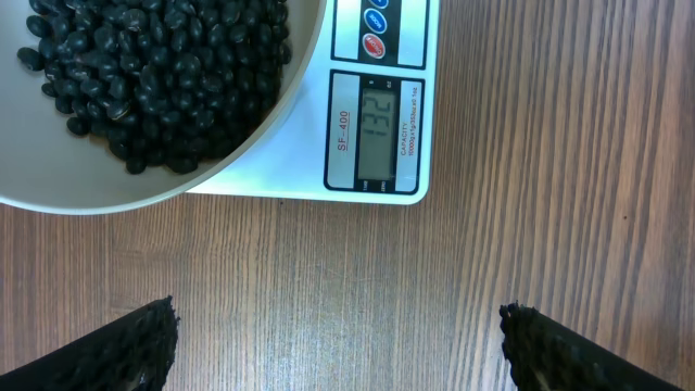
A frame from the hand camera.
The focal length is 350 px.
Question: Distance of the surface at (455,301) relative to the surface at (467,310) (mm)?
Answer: approx. 10 mm

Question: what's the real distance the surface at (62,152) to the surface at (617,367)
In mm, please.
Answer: approx. 210 mm

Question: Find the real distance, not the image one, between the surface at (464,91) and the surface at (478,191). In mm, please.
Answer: approx. 63 mm

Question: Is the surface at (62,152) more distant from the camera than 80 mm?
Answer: yep

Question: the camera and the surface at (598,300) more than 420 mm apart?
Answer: nope

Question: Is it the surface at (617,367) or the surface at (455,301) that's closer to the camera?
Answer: the surface at (617,367)

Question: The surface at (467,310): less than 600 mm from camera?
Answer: yep

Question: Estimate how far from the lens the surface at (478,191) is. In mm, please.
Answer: approx. 223 mm

